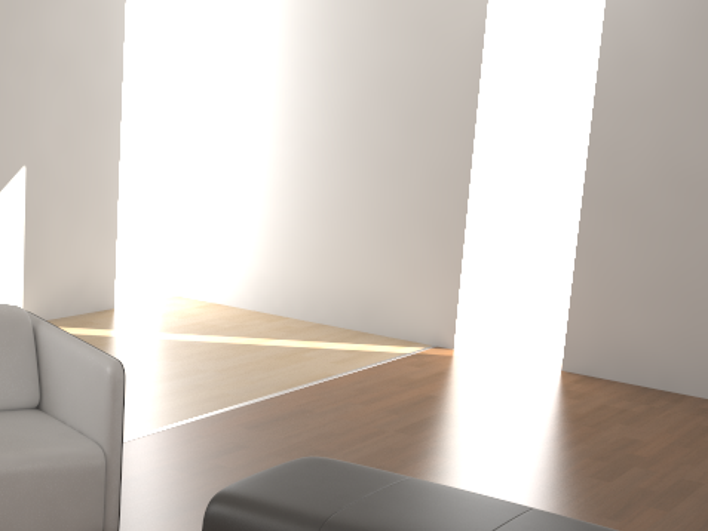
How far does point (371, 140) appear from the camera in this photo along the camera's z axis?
26.9 feet

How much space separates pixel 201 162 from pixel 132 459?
3.83 m

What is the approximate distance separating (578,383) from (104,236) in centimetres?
309

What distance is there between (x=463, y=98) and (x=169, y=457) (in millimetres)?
3332

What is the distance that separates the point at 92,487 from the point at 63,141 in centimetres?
404

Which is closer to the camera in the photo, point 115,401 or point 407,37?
point 115,401

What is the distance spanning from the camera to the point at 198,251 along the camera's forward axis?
897 centimetres

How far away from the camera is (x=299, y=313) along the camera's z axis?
8589mm

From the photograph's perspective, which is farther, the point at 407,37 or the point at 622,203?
the point at 407,37

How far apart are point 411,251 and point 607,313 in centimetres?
130

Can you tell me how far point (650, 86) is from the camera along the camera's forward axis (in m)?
7.28

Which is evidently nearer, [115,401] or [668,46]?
[115,401]

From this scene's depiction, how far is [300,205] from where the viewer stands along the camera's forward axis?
8.51 metres

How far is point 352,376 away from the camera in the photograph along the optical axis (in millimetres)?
7135

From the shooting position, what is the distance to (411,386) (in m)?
7.00

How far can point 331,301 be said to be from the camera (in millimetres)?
8456

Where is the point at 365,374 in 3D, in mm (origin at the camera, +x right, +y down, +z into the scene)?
(65, 599, 7194)

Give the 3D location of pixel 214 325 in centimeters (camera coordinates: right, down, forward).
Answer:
(-87, 38, 819)

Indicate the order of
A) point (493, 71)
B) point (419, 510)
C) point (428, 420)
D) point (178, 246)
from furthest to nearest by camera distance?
point (178, 246) → point (493, 71) → point (428, 420) → point (419, 510)

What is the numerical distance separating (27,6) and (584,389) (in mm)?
3769

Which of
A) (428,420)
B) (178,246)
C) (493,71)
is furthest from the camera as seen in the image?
(178,246)

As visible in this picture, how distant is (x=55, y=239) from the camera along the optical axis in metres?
7.92

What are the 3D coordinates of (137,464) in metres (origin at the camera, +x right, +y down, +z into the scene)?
(-0.88, 0.81, 5.28)
